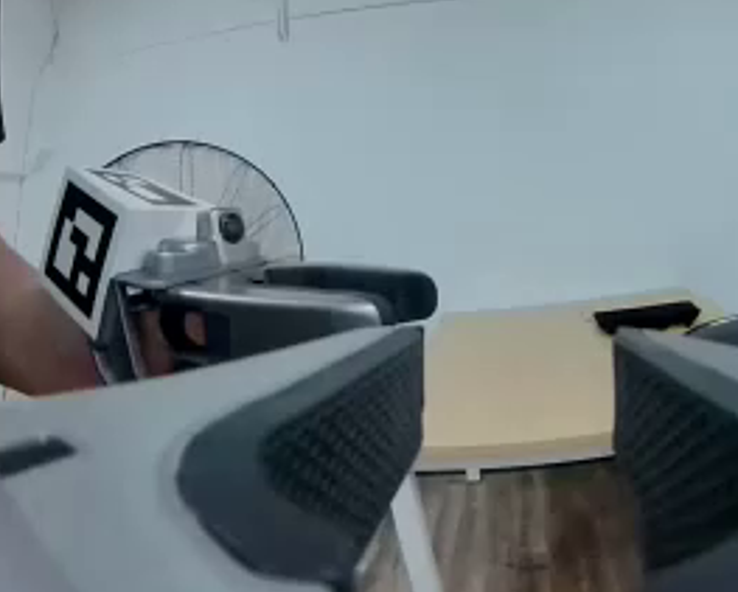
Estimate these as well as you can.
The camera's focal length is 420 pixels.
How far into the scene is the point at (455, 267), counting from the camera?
About 1842 millimetres
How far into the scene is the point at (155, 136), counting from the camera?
About 2203 millimetres
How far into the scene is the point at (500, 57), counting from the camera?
About 1566 millimetres
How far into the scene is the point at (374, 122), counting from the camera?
About 1810 millimetres
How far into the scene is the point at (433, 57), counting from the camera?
About 1660 millimetres
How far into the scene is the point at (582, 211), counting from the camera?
About 1615 millimetres
